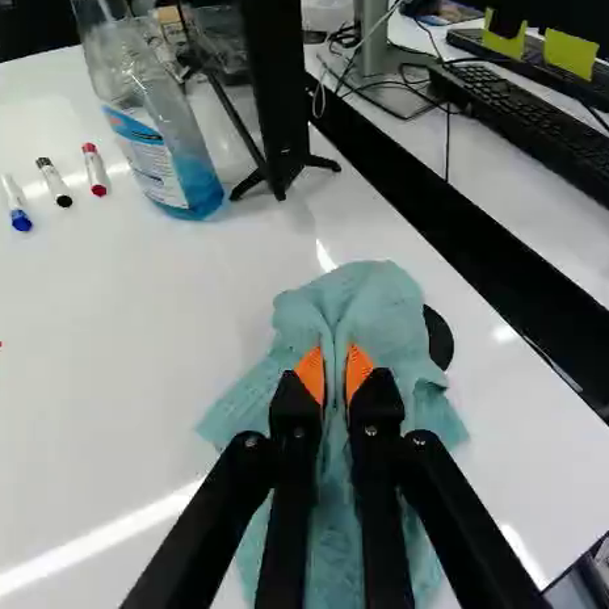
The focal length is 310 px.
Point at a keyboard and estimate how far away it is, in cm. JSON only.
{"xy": [570, 142], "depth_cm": 41.7}
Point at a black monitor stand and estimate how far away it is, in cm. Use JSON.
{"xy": [278, 124], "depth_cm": 28.7}
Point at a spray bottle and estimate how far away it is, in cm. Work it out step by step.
Position in the image: (169, 150)
Edge pixels: (102, 113), (178, 84)
Size in the image = √((178 - 102)² + (113 - 84)²) = 81 px
True size ≈ 7.7 cm
Distance = focal length · true size / size in the image = 310 · 7.7 / 81 = 29.5 cm
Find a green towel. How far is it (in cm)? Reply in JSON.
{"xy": [373, 307], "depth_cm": 20.1}
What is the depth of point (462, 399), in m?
0.255
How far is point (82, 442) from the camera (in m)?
0.235
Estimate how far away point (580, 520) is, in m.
0.207
